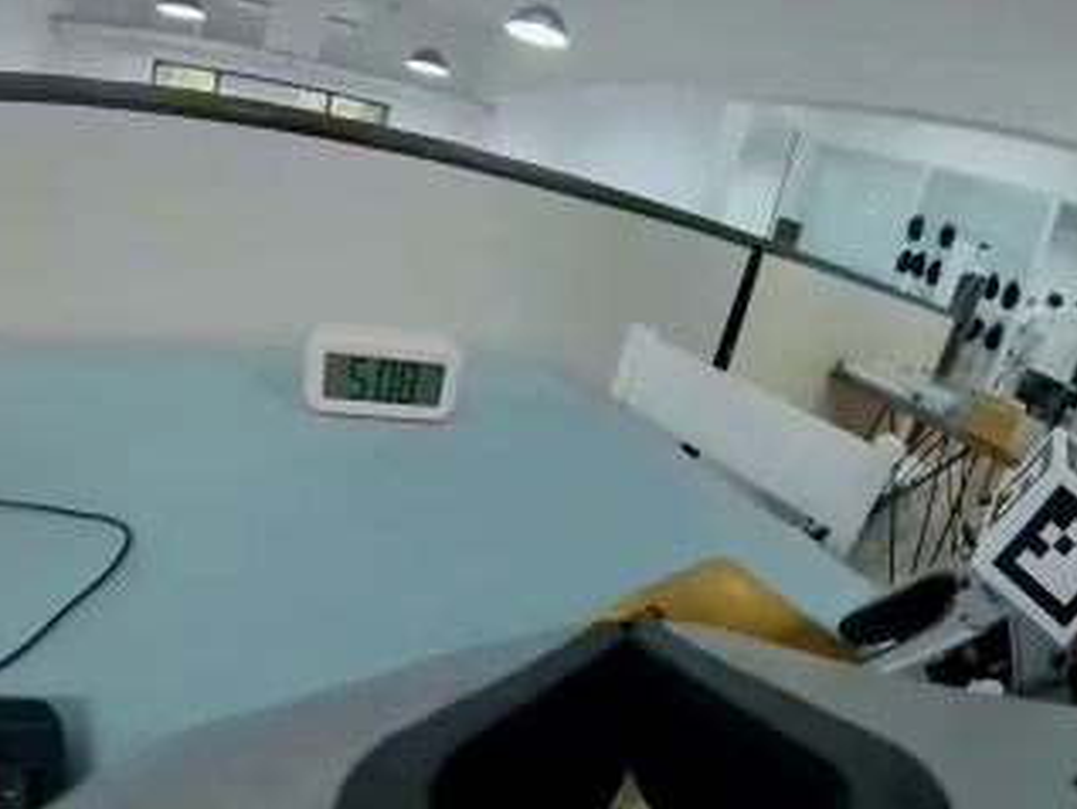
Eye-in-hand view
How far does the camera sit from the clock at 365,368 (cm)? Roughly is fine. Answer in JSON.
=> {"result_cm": 43}
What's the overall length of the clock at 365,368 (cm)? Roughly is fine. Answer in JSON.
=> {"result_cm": 14}
